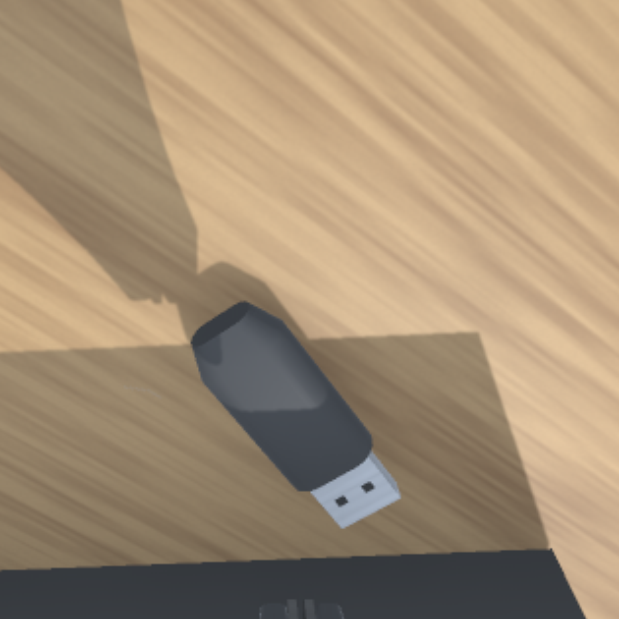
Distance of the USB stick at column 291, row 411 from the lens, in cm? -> 13.6
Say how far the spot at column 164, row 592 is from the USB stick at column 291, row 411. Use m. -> 0.046
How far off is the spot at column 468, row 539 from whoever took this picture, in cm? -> 16.4
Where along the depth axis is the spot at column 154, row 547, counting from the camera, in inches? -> 6.2
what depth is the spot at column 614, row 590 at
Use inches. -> 6.9
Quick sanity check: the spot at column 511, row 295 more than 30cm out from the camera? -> no
